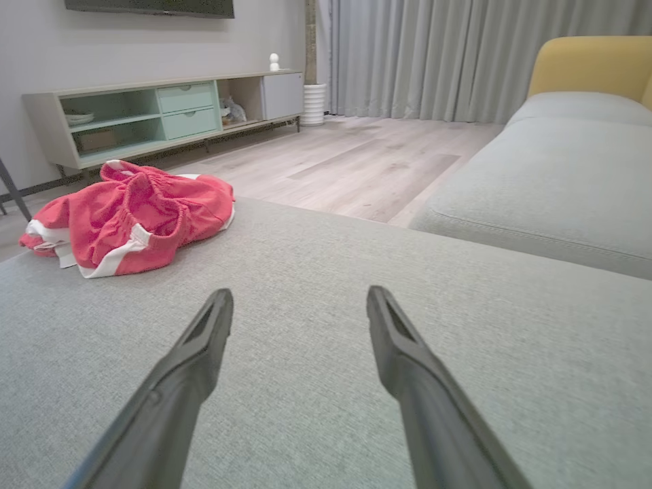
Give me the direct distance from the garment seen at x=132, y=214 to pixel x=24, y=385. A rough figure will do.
about 186 millimetres
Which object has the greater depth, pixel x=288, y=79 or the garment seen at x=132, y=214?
pixel x=288, y=79
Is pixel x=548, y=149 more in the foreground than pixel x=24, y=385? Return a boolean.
false
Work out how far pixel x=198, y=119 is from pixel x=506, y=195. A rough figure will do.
about 2129 millimetres
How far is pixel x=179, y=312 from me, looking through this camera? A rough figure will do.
about 271 millimetres
